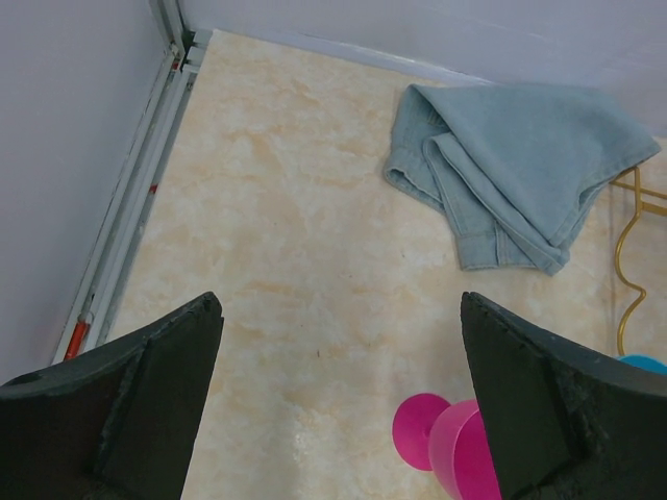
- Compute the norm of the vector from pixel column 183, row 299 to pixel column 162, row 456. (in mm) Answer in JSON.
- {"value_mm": 347}
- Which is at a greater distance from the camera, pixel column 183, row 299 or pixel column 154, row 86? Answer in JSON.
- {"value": "pixel column 154, row 86"}
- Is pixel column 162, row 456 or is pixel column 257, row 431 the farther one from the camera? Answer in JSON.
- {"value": "pixel column 257, row 431"}
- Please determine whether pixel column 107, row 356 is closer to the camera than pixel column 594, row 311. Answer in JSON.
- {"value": true}
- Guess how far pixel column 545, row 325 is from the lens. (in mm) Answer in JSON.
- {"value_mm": 475}
